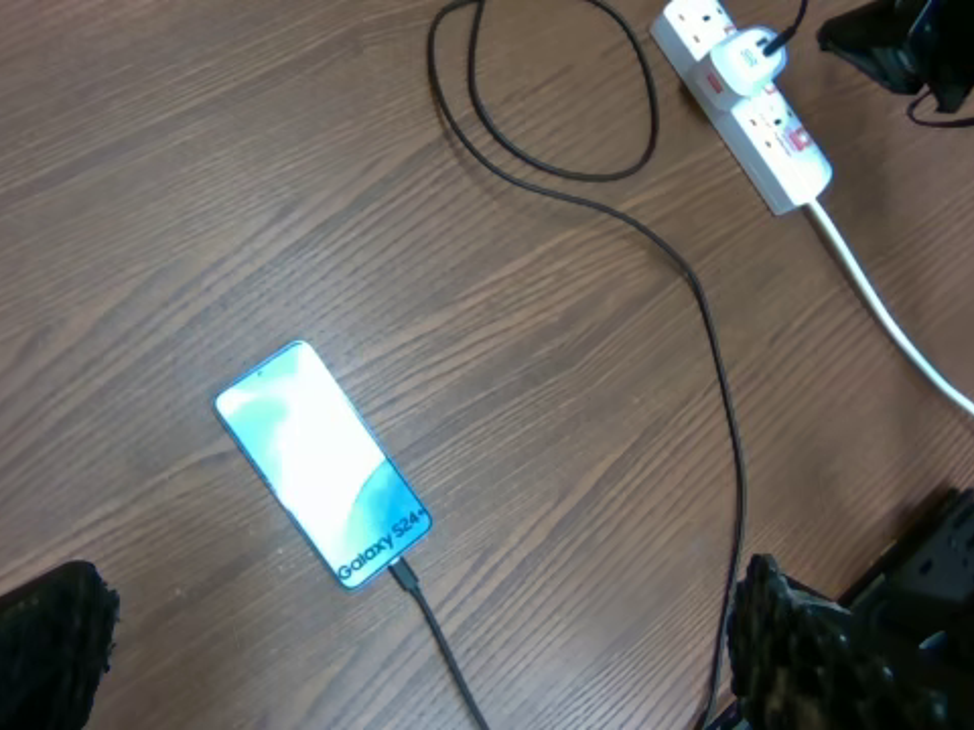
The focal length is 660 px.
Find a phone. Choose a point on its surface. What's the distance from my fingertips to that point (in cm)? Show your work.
Where the fingertips would meet: at (423, 599), depth ≈ 9.5 cm
Phone: at (287, 412), depth ≈ 44.3 cm
Forward = object depth − fingertip depth = 44.3 − 9.5 = 34.8 cm
Right of the fingertips ≈ -9.5 cm
Down from the fingertips ≈ -0.3 cm
Distance = √(forward² + right² + down²) = √(34.8² + (-9.5)² + (-0.3)²) = 36.1 cm
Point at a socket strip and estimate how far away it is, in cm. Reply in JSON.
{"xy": [759, 128], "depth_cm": 55.8}
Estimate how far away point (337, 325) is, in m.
0.468
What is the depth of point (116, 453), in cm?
41.9
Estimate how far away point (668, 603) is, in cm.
49.6
